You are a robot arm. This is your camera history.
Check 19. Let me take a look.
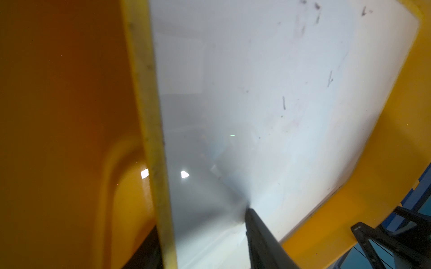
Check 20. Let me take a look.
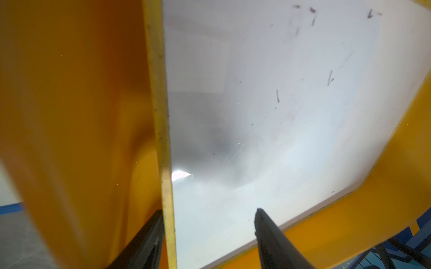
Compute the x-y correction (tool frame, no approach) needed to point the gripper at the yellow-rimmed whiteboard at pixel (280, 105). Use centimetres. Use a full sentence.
Pointing the fingers straight at the yellow-rimmed whiteboard at pixel (280, 105) calls for a shift of 4.3 centimeters right and 6.0 centimeters up.
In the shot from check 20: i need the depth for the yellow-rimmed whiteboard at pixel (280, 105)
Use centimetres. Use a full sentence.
From the lens, the yellow-rimmed whiteboard at pixel (280, 105) is about 9.4 centimeters away.
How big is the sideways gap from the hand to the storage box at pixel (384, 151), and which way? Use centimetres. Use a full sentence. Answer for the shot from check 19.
The side offset from the fingertips to the storage box at pixel (384, 151) works out to 24.2 centimeters right.
